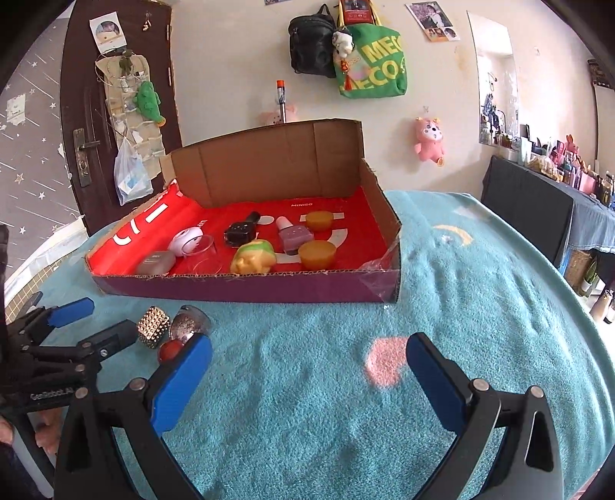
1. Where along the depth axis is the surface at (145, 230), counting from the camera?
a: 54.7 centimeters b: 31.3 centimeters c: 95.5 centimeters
b
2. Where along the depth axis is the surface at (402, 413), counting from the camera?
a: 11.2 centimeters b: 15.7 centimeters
a
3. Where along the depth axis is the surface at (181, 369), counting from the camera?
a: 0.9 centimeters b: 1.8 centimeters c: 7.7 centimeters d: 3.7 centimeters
c
